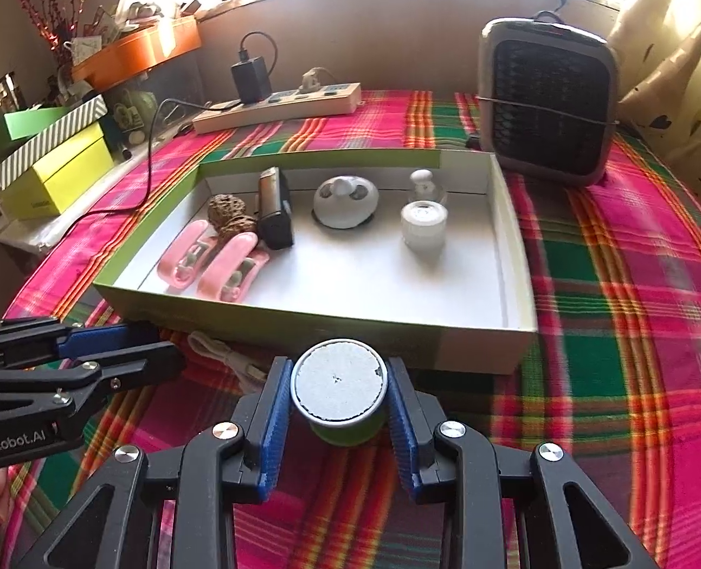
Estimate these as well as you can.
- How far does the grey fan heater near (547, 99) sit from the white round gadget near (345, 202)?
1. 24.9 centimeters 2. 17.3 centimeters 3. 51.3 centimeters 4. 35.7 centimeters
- 2.
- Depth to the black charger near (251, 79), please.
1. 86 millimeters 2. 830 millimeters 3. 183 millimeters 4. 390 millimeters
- 4.
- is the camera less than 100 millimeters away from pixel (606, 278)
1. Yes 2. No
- 2.
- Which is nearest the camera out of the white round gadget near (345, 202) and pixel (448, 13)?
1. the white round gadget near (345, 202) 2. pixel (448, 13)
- 1.
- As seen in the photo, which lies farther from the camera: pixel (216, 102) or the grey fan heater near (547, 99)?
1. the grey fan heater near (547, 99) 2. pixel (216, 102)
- 2.
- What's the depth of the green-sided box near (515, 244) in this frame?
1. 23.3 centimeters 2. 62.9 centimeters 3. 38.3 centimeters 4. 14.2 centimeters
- 4.
